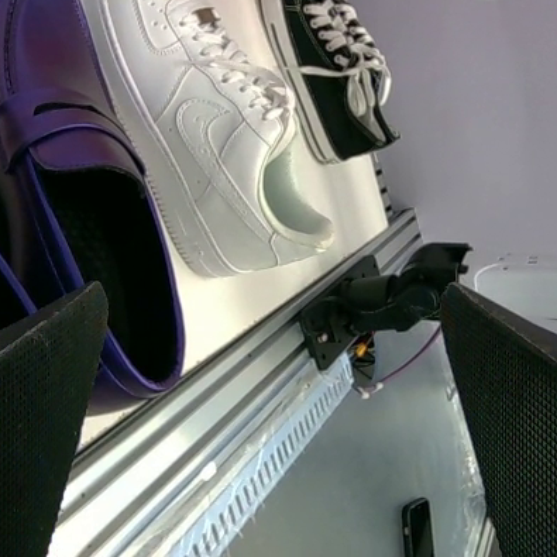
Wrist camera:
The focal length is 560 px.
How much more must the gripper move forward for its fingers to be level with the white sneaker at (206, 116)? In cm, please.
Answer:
Around 23.0 cm.
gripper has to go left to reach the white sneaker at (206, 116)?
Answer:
Yes.
